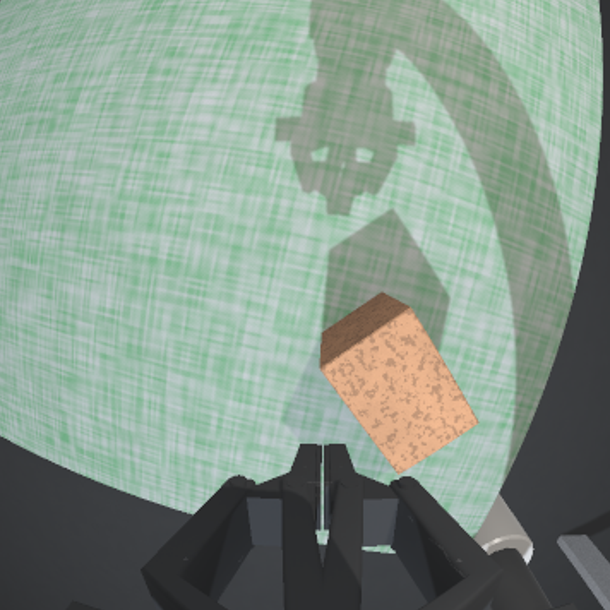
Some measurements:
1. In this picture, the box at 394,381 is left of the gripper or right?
right
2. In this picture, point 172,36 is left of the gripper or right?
left
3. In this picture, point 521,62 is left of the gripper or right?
right
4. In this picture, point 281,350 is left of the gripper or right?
left
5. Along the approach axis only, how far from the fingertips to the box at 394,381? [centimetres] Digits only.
6.9
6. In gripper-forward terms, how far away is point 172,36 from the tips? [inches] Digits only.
6.3
